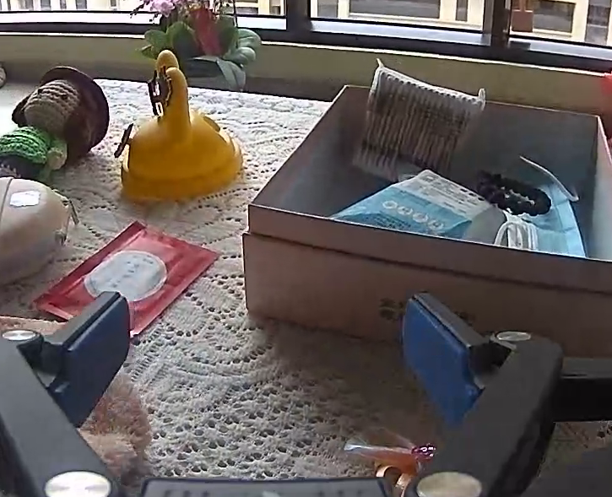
(1) is the surface at (x=150, y=383) nearer to camera compared to the surface at (x=197, y=43)
(Y/N)
Solution: Y
(2) Compute the depth of the surface at (x=417, y=10) in camera coordinates. Answer in cm. Tell me briefly.
Solution: Somewhere near 198.2 cm.
(3) Which has the lower depth value, the surface at (x=73, y=131) or the surface at (x=363, y=14)? Tell me briefly.
Solution: The surface at (x=73, y=131) sits closer.
